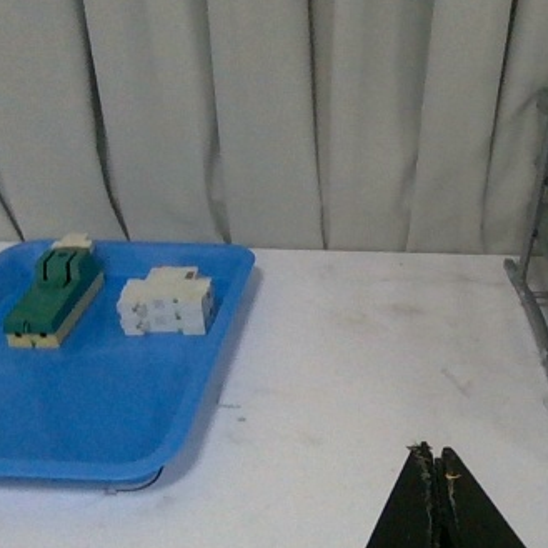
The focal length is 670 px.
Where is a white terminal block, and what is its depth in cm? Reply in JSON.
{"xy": [172, 300], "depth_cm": 59.0}
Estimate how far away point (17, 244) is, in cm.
74.2
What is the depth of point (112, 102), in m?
0.634
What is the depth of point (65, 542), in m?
0.404
